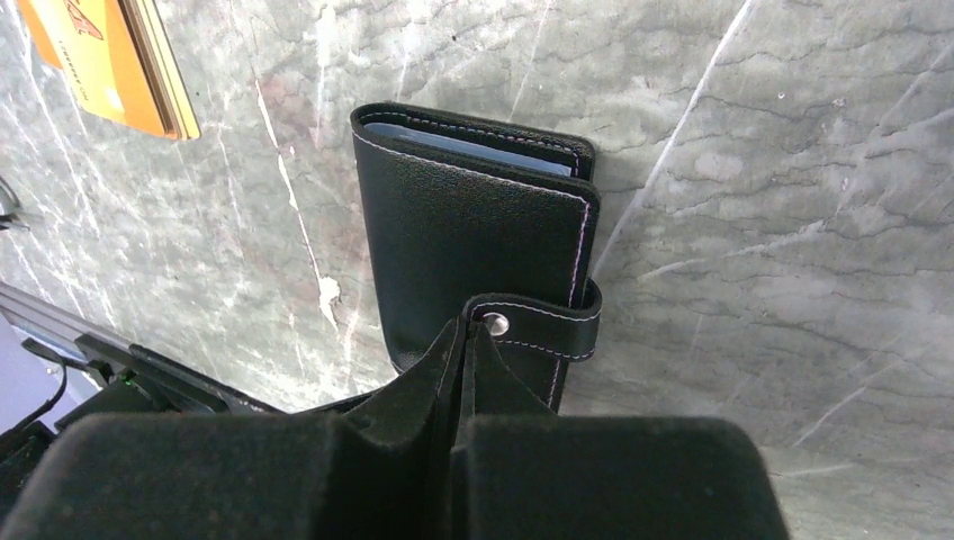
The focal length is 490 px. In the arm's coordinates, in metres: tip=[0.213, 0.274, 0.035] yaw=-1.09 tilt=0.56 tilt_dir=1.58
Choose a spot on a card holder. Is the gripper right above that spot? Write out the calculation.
Card holder: pixel (482, 197)
Going straight down, the gripper lands at: (506, 283)
Offset right in the image ~ 0.003 m
Offset up in the image ~ 0.043 m
Image right, in the arm's axes = (cos(yaw), sin(yaw)) = (cos(-1.09), sin(-1.09)) = (0.462, -0.887)
Image up, in the arm's axes = (-sin(yaw), cos(yaw)) = (0.887, 0.462)
Move = offset right * image right + offset up * image up = 0.003 * (0.462, -0.887) + 0.043 * (0.887, 0.462) = (0.040, 0.017) m
Target = tip + move = (0.213, 0.274) + (0.040, 0.017) = (0.253, 0.291) m
Distance to move = sqrt(0.040**2 + 0.017**2) = 0.043 m
Lined up (within 0.02 m)? 0.043 >= 0.02, so no
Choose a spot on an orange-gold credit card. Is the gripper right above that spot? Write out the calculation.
Orange-gold credit card: pixel (93, 42)
Going straight down, the gripper lands at: (506, 283)
Offset right in the image ~ -0.174 m
Offset up in the image ~ 0.064 m
Image right, in the arm's axes = (cos(yaw), sin(yaw)) = (cos(-1.09), sin(-1.09)) = (0.462, -0.887)
Image up, in the arm's axes = (-sin(yaw), cos(yaw)) = (0.887, 0.462)
Move = offset right * image right + offset up * image up = -0.174 * (0.462, -0.887) + 0.064 * (0.887, 0.462) = (-0.024, 0.184) m
Target = tip + move = (0.213, 0.274) + (-0.024, 0.184) = (0.189, 0.458) m
Distance to move = sqrt((-0.024)**2 + 0.184**2) = 0.186 m
Lined up (within 0.02 m)? 0.186 >= 0.02, so no
